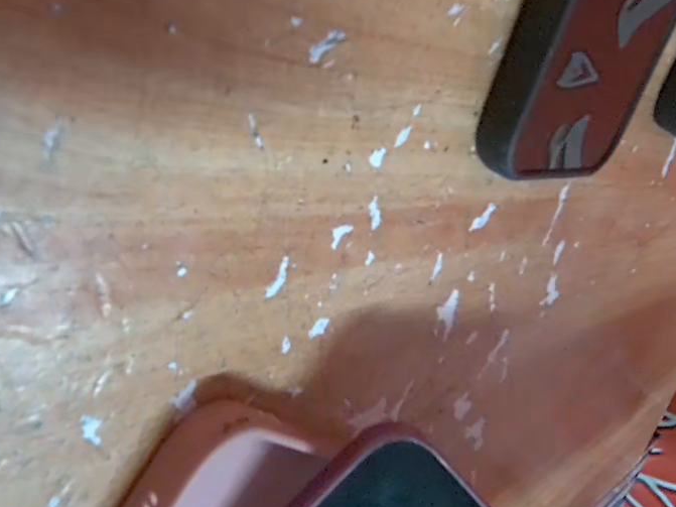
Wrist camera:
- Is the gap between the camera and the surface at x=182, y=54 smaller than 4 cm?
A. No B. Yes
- A
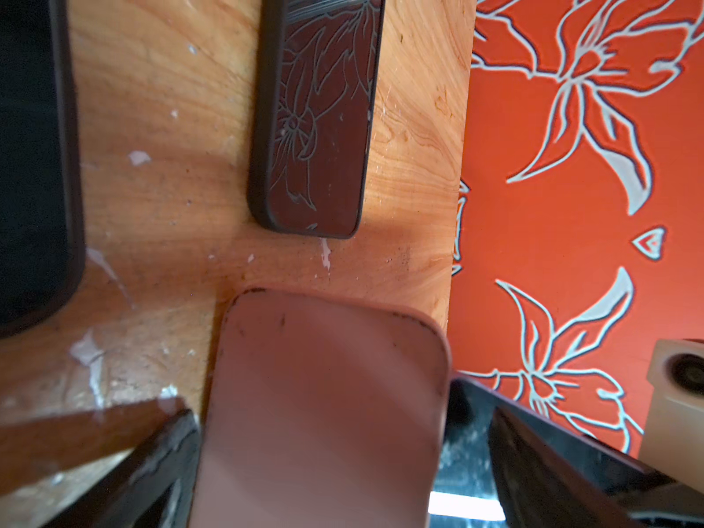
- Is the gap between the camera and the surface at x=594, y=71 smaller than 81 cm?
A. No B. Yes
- B
